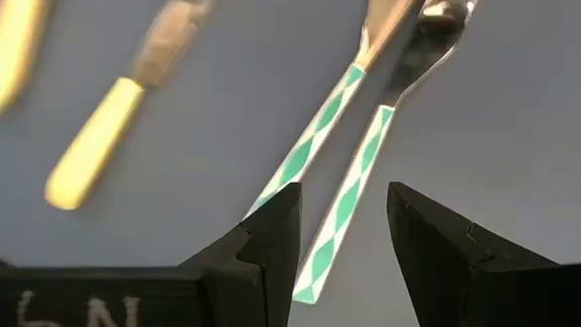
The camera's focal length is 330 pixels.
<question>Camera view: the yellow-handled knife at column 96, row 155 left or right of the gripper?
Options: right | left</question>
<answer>left</answer>
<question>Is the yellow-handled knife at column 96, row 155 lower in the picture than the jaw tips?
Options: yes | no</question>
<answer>no</answer>
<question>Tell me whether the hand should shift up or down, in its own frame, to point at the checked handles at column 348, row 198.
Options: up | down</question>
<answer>down</answer>
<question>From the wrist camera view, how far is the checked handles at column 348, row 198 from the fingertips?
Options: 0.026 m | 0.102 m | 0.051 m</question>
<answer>0.051 m</answer>
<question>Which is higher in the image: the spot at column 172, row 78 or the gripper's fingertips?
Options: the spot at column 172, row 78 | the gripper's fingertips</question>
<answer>the spot at column 172, row 78</answer>
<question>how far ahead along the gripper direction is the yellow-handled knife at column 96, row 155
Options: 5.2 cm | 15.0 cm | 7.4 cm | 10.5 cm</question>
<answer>7.4 cm</answer>
